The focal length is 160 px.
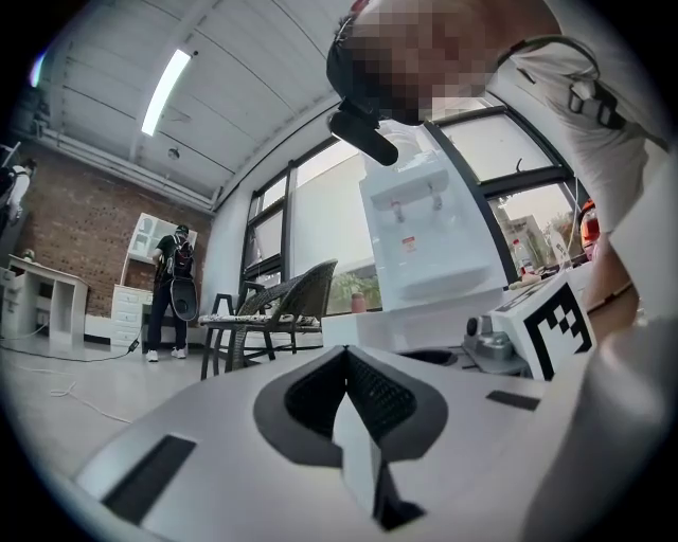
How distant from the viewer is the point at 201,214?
2422mm

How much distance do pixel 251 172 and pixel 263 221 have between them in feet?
2.889

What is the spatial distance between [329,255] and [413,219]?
1.013 metres

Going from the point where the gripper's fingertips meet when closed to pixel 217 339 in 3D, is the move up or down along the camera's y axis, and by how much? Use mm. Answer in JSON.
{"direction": "down", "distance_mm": 230}

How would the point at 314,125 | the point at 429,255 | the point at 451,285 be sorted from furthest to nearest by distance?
1. the point at 314,125
2. the point at 429,255
3. the point at 451,285

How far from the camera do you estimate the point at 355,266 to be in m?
1.247

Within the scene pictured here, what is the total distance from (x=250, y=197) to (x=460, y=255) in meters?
2.954

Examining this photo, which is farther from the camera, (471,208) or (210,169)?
(210,169)

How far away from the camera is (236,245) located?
1996mm

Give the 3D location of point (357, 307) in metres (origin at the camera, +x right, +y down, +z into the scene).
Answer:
(0.077, 0.197, 0.811)

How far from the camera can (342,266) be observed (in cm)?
130.2

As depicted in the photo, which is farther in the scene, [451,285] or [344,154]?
[344,154]

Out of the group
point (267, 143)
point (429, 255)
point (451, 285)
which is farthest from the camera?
point (267, 143)

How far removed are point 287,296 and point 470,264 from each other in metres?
0.463

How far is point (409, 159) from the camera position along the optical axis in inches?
16.74

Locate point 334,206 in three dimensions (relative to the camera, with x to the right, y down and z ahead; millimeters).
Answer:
(-81, -602, 1476)

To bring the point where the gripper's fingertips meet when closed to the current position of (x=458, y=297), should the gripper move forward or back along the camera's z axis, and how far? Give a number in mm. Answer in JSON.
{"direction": "forward", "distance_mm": 208}

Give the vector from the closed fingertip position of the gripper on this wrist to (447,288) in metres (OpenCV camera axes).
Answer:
(0.224, -0.011, 0.206)

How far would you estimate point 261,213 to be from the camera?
2064mm

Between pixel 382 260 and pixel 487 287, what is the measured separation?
26.0cm

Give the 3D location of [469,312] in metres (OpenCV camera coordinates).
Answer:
(0.306, 0.105, 0.319)

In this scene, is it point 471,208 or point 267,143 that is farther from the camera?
point 267,143

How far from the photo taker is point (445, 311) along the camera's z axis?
34.9 centimetres

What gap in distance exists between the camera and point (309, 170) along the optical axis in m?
1.860

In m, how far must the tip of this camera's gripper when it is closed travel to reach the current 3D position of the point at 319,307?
0.570

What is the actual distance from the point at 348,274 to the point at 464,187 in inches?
39.89

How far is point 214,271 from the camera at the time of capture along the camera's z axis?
198.7cm
